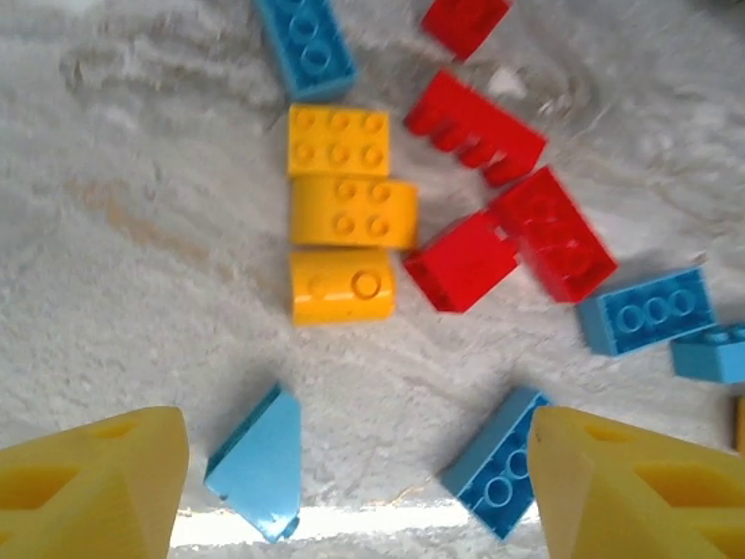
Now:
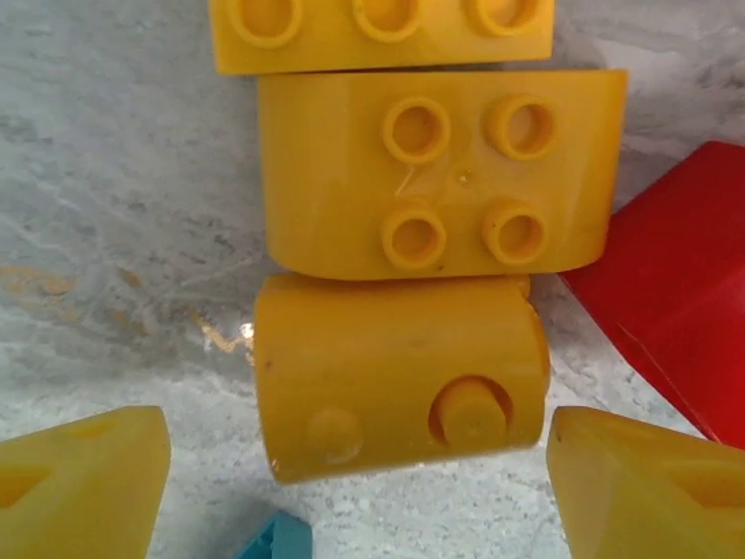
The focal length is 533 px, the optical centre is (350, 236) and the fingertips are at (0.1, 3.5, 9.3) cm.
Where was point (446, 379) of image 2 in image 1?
[357, 271]
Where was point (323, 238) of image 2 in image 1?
[315, 227]
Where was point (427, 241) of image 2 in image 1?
[350, 227]
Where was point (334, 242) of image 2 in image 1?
[319, 228]
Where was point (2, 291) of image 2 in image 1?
[177, 254]
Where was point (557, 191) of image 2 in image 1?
[393, 215]
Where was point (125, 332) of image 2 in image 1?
[224, 277]
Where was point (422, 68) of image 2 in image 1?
[350, 174]
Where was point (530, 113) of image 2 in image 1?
[383, 189]
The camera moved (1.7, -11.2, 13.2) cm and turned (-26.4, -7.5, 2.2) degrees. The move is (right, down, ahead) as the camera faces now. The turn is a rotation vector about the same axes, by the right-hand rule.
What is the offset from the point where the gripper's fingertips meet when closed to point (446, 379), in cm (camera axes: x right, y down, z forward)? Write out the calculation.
In image 1: (357, 271)
Lens distortion: small
With the camera's turn undone = (357, 271) rotated by (26.4, 7.5, -2.2) degrees = (428, 10)
Parallax in y = 10 − 379 = -369 px
Pixels from centre = 10 − 236 = -226 px
Depth = (focal length × move down − pixels from centre × move ahead) ÷ parallax = (533 × (-11.2) − (-226) × 13.2) ÷ (-369) = (-5969.6 − (-2983.2)) ÷ (-369) = -2986.4 ÷ (-369) = 8.1 cm
Right of the camera = (x − centre x) × depth ÷ focal length = (446 − 350) × 8.1 ÷ 533 = 1.5 cm
Down from the camera = (y − centre y) × depth ÷ focal length = (379 − 236) × 8.1 ÷ 533 = 2.2 cm
Offset = (right, down, depth) − fingertips = (1.5, 2.2, 8.1) − (0.1, 3.5, 9.3) = (1.4, -1.3, -1.2) cm
If I closed now, would that point be between the fingertips? maybe
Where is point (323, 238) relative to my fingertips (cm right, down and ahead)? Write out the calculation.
In image 1: (315, 227)
Lens distortion: small
With the camera's turn undone = (315, 227) rotated by (26.4, 7.5, -2.2) degrees = (381, -40)
Parallax in y = -40 − 238 = -278 px
Pixels from centre = -40 − 236 = -276 px
Depth = (focal length × move down − pixels from centre × move ahead) ÷ parallax = (533 × (-11.2) − (-276) × 13.2) ÷ (-278) = (-5969.6 − (-3643.2)) ÷ (-278) = -2326.4 ÷ (-278) = 8.4 cm
Right of the camera = (x − centre x) × depth ÷ focal length = (323 − 350) × 8.4 ÷ 533 = -0.4 cm
Down from the camera = (y − centre y) × depth ÷ focal length = (238 − 236) × 8.4 ÷ 533 = 0.0 cm
Offset = (right, down, depth) − fingertips = (-0.4, 0.0, 8.4) − (0.1, 3.5, 9.3) = (-0.5, -3.5, -0.9) cm
If I closed now, would that point be between the fingertips? no
